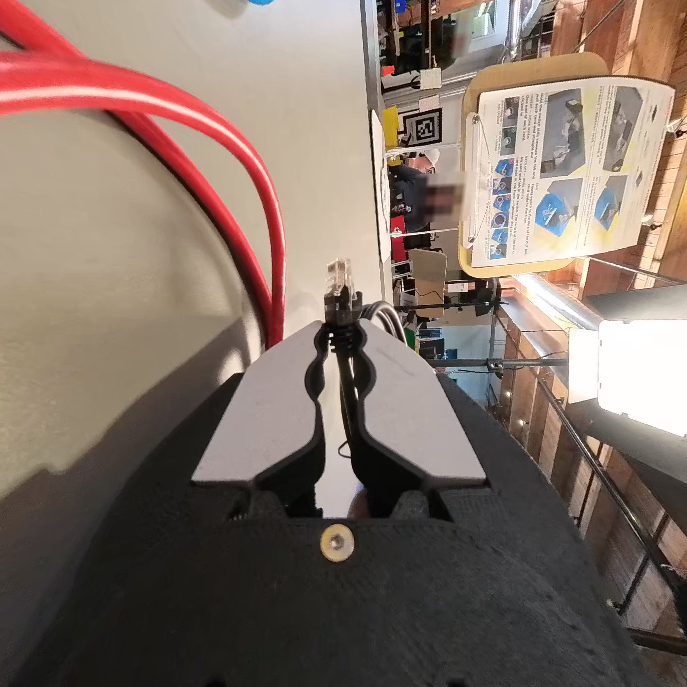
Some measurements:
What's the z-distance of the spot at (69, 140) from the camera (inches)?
about 2.5 inches
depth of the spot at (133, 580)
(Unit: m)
about 0.046 meters
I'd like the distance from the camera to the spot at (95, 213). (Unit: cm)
about 6.8 centimeters
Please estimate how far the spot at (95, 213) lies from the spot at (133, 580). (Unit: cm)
about 7.6 centimeters
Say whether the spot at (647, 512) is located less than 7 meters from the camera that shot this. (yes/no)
yes
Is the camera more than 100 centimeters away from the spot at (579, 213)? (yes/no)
no
